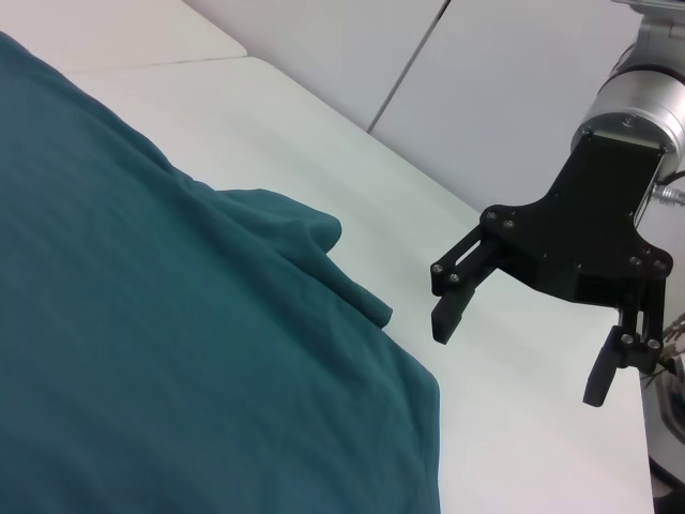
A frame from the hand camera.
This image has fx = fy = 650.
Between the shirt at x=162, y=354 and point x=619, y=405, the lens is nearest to the shirt at x=162, y=354.
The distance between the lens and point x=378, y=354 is 45 centimetres.
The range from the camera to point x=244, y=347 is 39 centimetres.
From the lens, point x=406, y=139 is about 84 centimetres away.
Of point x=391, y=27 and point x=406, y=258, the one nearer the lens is point x=406, y=258.
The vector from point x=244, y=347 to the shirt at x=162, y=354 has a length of 5 centimetres.
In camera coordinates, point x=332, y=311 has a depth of 45 centimetres.
